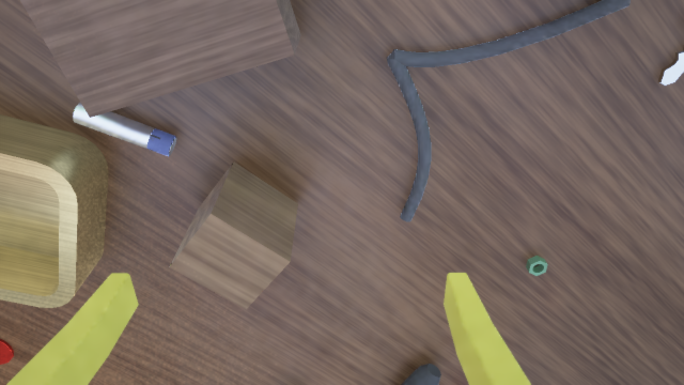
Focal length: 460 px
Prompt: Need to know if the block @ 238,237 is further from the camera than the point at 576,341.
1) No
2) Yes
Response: 1

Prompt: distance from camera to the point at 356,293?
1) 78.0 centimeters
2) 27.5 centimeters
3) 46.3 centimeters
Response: 2

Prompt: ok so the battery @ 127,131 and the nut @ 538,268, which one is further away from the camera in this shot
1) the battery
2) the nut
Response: 2

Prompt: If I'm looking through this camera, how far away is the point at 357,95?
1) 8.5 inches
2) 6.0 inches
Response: 1

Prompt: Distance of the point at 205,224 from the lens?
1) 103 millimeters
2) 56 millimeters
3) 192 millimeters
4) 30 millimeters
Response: 3

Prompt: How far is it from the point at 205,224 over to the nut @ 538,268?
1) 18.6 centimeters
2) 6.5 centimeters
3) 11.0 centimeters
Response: 1

